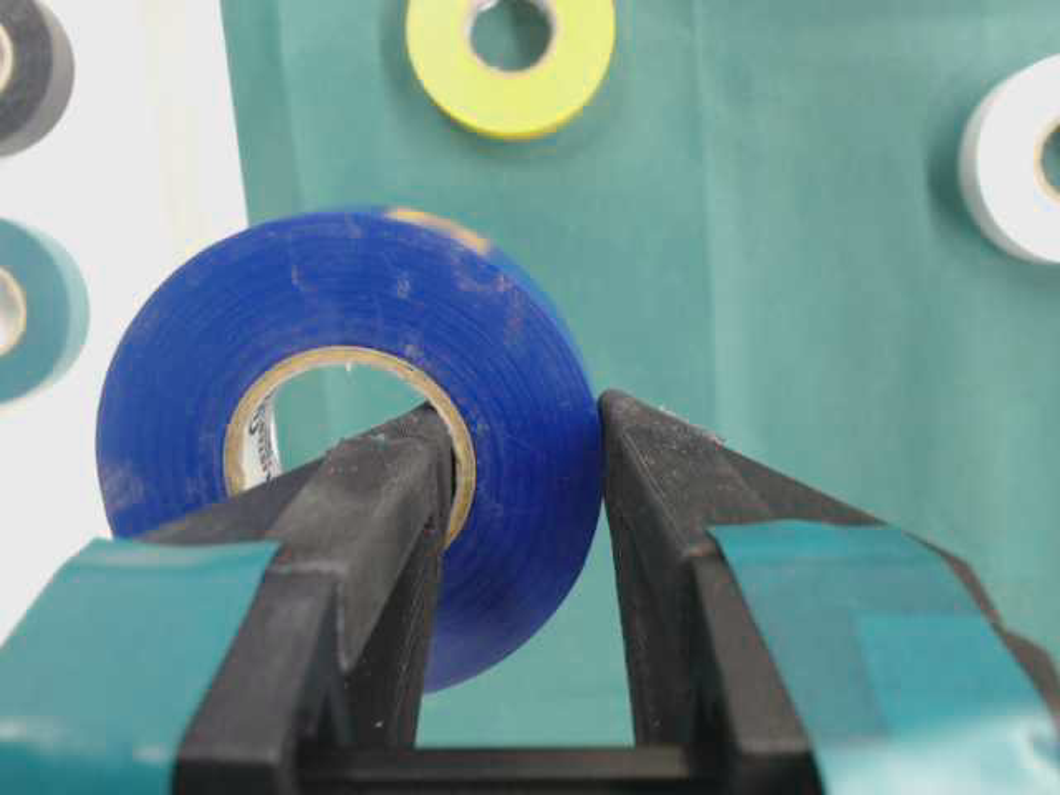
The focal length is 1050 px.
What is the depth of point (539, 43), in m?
0.400
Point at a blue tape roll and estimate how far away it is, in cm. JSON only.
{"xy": [406, 285], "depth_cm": 14.4}
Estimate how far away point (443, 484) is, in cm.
14.5
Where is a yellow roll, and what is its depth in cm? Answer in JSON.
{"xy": [527, 103], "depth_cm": 38.6}
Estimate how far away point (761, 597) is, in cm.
8.8
